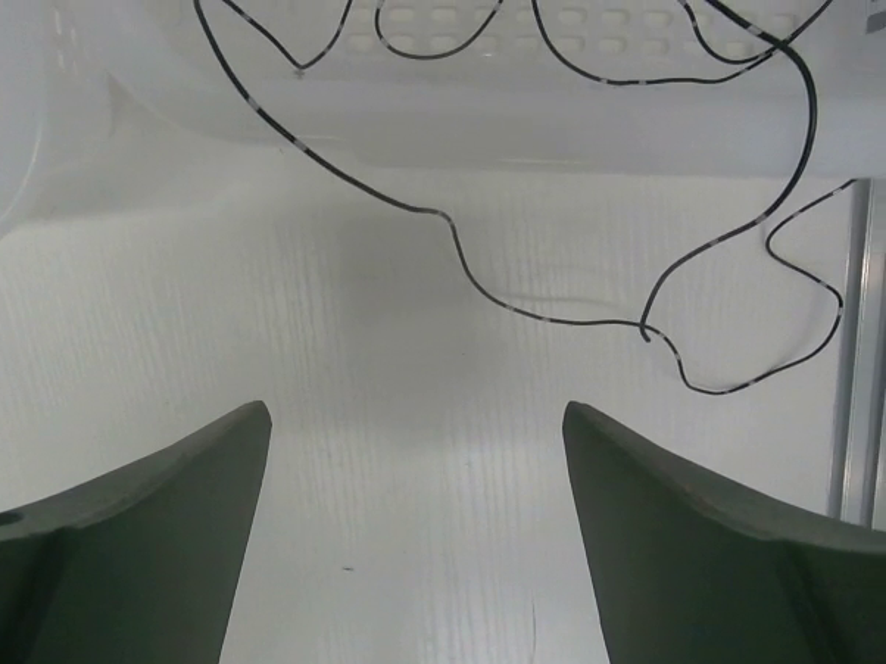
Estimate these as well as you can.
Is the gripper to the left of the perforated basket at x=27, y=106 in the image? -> No.
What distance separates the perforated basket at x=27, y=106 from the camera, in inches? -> 5.1 in.
